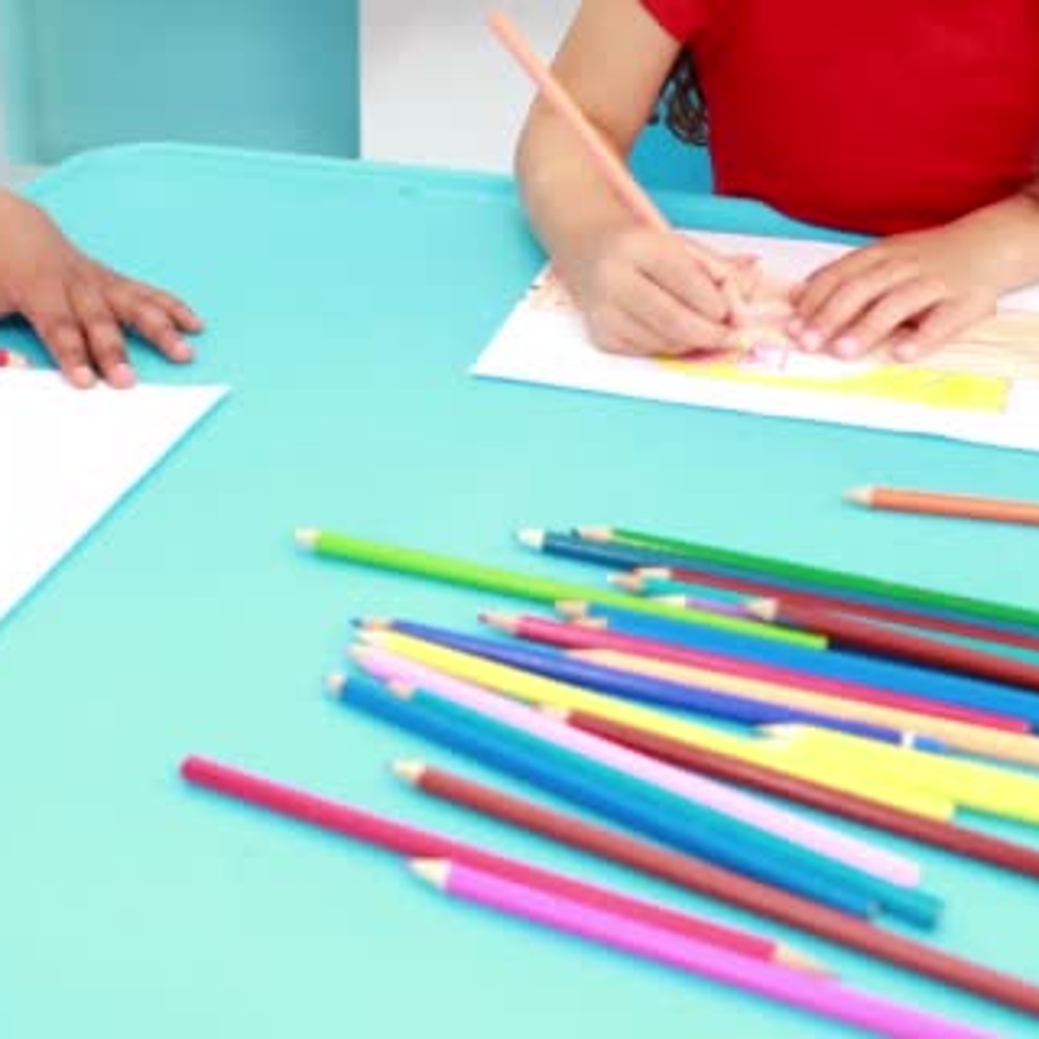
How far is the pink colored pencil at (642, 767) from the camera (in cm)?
43.4
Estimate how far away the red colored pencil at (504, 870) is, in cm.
41.8
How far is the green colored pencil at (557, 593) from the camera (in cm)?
52.7
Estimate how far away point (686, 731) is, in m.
0.46
